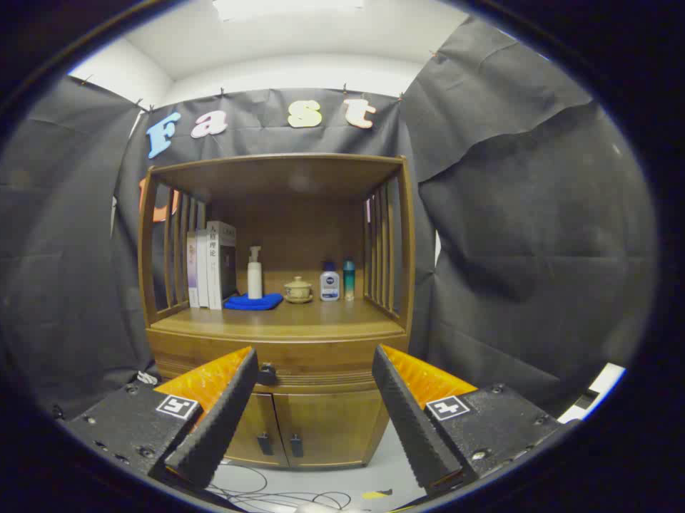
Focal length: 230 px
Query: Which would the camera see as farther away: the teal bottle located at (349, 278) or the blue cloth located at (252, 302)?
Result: teal bottle
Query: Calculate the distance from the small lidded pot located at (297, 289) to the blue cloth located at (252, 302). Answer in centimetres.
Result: 15.0
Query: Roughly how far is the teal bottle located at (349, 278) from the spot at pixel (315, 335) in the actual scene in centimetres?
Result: 35.6
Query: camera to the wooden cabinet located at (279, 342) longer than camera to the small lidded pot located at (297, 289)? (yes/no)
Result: no
